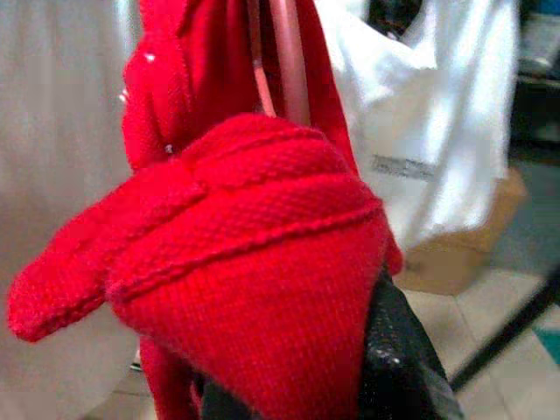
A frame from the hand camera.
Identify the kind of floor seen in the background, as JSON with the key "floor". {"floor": "light-coloured tiles"}
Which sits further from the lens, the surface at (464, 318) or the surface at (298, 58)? My answer is the surface at (464, 318).
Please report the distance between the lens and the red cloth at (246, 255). Roughly 5.3 cm from the viewpoint.
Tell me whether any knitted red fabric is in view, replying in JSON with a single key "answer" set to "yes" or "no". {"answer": "yes"}
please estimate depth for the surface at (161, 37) That's 10.1 cm.
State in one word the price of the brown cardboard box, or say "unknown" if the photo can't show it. Unknown
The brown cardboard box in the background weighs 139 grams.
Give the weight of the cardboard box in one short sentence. The cardboard box weighs 139 grams.
